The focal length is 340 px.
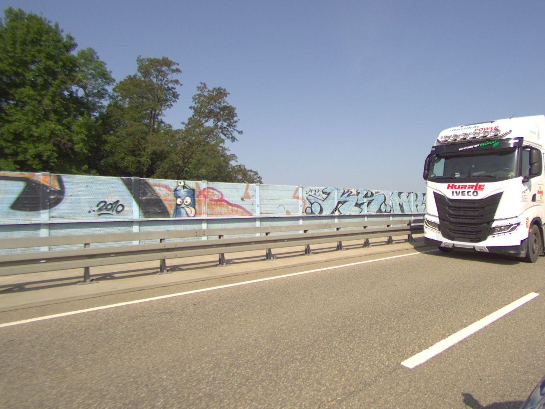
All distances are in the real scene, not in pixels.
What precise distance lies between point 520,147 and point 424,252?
3.63 metres

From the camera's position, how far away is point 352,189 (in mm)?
14882

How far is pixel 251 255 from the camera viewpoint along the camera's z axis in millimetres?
9322

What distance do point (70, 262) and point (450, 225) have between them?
902 centimetres

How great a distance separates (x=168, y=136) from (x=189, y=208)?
20.8 m

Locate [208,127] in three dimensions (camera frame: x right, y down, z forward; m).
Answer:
(-5.52, -6.40, 29.67)

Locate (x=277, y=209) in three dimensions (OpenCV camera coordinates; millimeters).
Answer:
(194, 155, 12255)

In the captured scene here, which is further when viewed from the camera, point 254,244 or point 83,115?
point 83,115

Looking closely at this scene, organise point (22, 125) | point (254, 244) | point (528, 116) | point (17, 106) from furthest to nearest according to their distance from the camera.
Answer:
point (17, 106) > point (22, 125) > point (528, 116) > point (254, 244)

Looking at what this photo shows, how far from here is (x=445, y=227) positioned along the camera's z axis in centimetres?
949

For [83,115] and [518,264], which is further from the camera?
[83,115]

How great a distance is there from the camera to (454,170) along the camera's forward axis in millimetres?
10511

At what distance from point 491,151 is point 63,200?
36.1 ft

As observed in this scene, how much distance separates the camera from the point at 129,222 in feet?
30.3

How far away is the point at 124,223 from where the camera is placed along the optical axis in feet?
30.2

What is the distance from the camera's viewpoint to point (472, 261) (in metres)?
8.54

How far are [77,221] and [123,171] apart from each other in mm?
22484

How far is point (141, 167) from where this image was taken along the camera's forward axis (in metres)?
33.6

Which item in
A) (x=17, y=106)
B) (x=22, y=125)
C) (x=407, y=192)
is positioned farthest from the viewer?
(x=17, y=106)

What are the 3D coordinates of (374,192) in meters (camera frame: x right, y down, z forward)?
(4.81, -0.54, 15.87)

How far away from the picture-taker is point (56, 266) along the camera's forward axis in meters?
5.57

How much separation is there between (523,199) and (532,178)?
867mm
